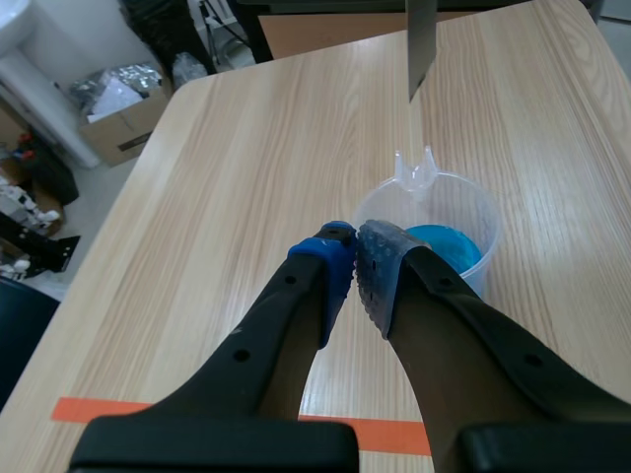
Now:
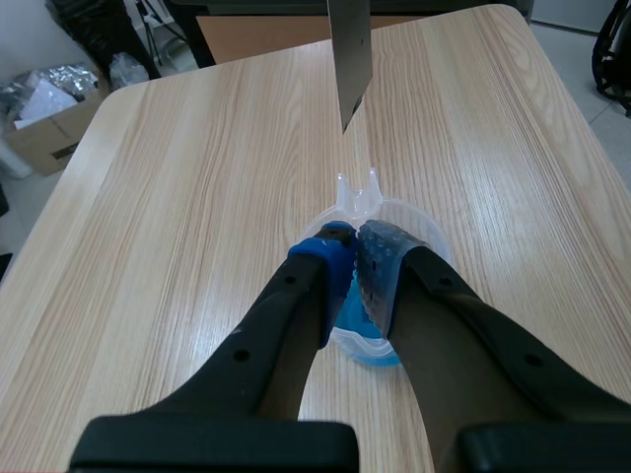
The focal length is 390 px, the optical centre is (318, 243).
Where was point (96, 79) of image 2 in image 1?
[160, 77]
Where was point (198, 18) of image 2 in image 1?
[260, 17]
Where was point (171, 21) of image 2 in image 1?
[232, 21]
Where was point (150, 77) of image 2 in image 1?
[211, 74]
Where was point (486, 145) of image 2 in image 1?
[540, 132]
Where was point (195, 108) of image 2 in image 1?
[259, 98]
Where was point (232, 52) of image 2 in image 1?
[291, 48]
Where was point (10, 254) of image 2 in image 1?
[78, 237]
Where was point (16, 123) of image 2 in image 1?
[88, 117]
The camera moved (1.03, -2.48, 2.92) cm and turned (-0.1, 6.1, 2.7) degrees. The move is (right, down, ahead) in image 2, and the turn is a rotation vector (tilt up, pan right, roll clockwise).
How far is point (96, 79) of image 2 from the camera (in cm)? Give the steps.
Match in image 1: (160, 77)
Lens distortion: small
With the camera's turn undone = (160, 77) rotated by (0.1, -6.1, -2.7) degrees = (101, 77)
Shift in x = 101 - 96 = 5 px, too small to triangulate
Depth by eye ≈ 187.0 cm
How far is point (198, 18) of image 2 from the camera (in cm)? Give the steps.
Match in image 1: (260, 17)
Lens distortion: small
With the camera's turn undone = (260, 17) rotated by (0.1, -6.1, -2.7) degrees = (206, 15)
Shift in x = 206 - 198 = 8 px, too small to triangulate
Depth by eye ≈ 86.4 cm
